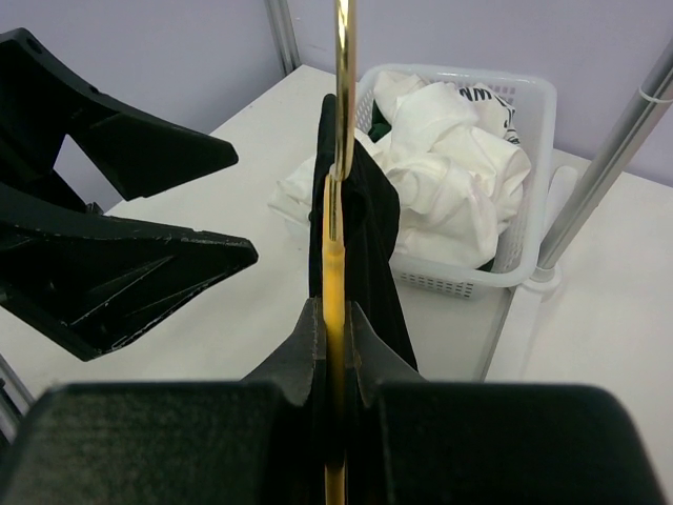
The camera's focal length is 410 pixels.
What's the straight distance from the spot at pixel <122, 29> over to the spot at pixel <250, 189>?
[A] 44.1 centimeters [B] 28.9 centimeters
=> B
Depth ordering question: the spot at pixel <18, 379> in front of the spot at pixel <374, 358> relative to the camera?
[A] No [B] Yes
=> A
Could you figure out which of the spot at pixel <82, 234> and the spot at pixel <250, 189> is farther away?
[A] the spot at pixel <250, 189> [B] the spot at pixel <82, 234>
=> A
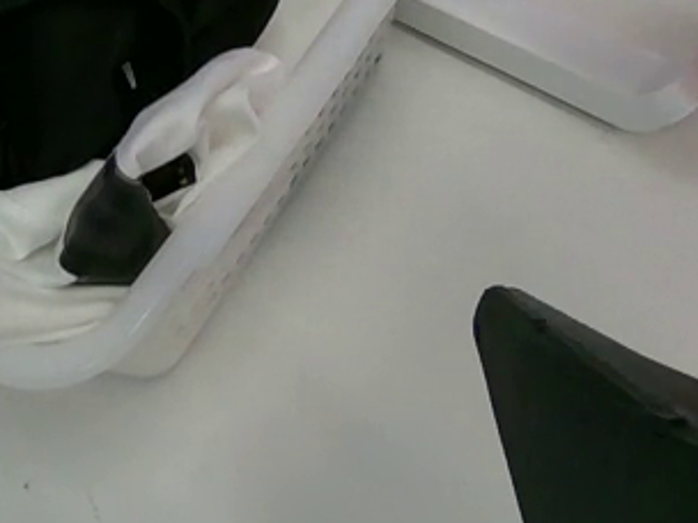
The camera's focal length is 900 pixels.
What's the straight distance from the spot at pixel <625, 473> over to the spot at pixel <194, 53>?
[A] 8.3 centimeters [B] 13.6 centimeters [C] 22.1 centimeters [D] 5.1 centimeters
=> C
Depth ordering question: the spot at pixel <194, 53> in front of the spot at pixel <446, 131> relative to the camera?
[A] Yes [B] No
=> A
Could you figure out which of the spot at pixel <497, 248> and the spot at pixel <625, 473> is farther away?
[A] the spot at pixel <497, 248> [B] the spot at pixel <625, 473>
=> A
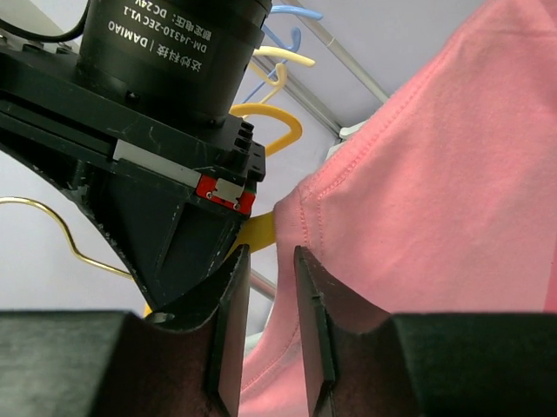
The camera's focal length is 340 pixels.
What's the straight distance from the spot at pixel <327, 215> over to the spot at pixel <92, 54>?
[A] 7.1 centimeters [B] 4.8 centimeters [C] 10.4 centimeters
=> C
Depth ordering question: the spot at pixel <327, 215> in front of the spot at pixel <265, 210> relative to the camera?
[A] Yes [B] No
=> A
Could you figure out which of the spot at pixel <484, 204> and the spot at pixel <83, 238> is farther away?
[A] the spot at pixel <83, 238> [B] the spot at pixel <484, 204>
=> A
